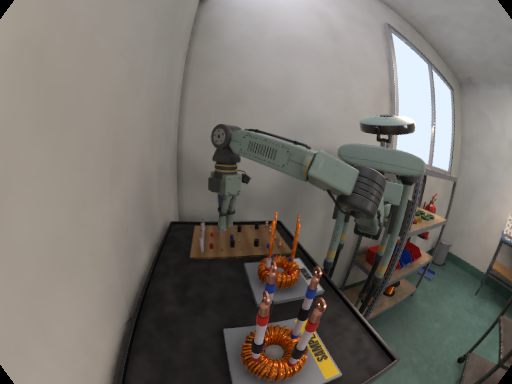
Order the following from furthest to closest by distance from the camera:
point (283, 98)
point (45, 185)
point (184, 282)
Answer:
point (283, 98), point (184, 282), point (45, 185)

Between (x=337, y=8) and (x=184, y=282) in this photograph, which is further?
(x=337, y=8)

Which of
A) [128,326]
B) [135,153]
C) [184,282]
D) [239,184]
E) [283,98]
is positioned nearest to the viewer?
[128,326]

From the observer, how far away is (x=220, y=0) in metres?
0.640

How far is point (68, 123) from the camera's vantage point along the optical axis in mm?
125

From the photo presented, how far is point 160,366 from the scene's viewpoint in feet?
0.563

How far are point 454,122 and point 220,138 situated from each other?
299.5 cm

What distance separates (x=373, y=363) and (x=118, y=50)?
0.688 m

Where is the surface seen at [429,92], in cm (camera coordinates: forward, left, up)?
(113.1, -181.4, 104.1)

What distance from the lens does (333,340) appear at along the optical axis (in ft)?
0.813

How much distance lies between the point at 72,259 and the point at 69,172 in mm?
104

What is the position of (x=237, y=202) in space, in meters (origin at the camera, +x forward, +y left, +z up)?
(0.983, 0.098, -0.056)

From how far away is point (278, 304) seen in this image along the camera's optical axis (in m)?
0.350

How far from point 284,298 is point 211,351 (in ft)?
0.630

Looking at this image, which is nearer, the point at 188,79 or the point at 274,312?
the point at 274,312

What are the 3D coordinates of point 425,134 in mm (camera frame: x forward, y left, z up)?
(1228, -1668, 566)

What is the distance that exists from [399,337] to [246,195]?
170.2cm

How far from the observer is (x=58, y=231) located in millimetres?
116

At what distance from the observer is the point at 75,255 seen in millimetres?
141

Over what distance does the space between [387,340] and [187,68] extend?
2267 millimetres

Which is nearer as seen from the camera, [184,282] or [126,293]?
[126,293]

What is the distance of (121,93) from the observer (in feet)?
0.788

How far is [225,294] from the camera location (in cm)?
36.9
